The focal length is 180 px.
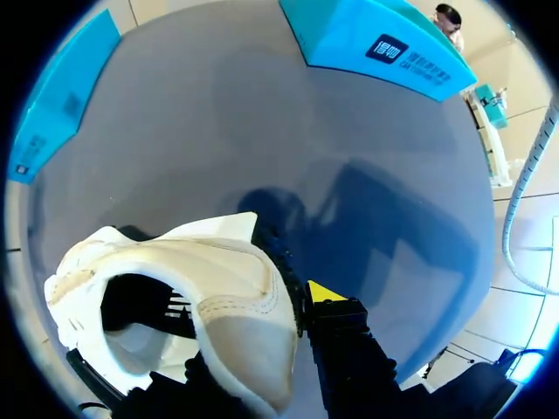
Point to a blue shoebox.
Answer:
(384, 44)

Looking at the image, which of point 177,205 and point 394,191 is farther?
point 394,191

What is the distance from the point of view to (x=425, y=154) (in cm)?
24.3

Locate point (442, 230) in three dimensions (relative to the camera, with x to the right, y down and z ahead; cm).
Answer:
(26.9, 2.7, 24.6)

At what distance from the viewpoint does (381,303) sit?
0.211 meters

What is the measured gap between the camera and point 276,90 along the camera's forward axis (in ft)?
0.628

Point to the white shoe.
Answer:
(175, 263)

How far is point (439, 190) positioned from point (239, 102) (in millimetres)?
343

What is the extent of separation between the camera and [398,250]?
0.719 ft

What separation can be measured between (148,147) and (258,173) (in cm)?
14.0

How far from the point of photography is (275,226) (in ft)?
0.590

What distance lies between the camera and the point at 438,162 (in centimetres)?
25.2

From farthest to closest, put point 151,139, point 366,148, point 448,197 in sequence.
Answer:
point 448,197, point 366,148, point 151,139

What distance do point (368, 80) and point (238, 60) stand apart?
205 mm

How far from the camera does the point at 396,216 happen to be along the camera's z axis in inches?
8.67

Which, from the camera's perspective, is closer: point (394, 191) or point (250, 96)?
point (250, 96)

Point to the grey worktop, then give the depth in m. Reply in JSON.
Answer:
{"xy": [263, 131], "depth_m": 0.186}

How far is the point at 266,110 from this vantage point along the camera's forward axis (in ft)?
0.617

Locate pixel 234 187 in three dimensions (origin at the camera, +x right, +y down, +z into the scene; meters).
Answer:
(-0.057, -0.028, 0.178)

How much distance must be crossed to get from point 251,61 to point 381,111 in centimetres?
20.4
